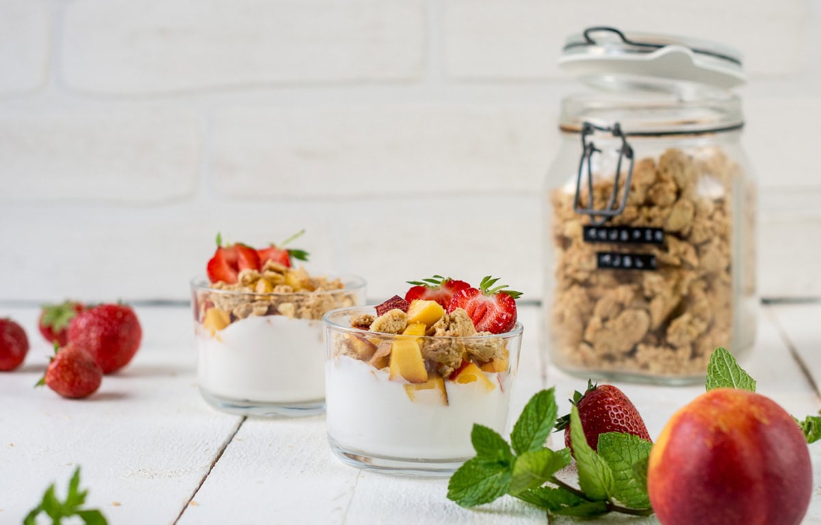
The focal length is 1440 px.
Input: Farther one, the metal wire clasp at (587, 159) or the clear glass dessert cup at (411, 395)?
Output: The metal wire clasp is the farther one.
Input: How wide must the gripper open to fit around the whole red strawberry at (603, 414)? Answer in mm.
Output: Around 37 mm across.
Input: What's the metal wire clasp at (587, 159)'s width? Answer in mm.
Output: That'd be about 30 mm.
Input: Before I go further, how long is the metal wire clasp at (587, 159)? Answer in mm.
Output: It's about 54 mm long.
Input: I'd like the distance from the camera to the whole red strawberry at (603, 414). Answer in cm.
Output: Roughly 63.6 cm from the viewpoint.
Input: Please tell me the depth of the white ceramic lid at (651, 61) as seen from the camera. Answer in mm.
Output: Somewhere near 785 mm.
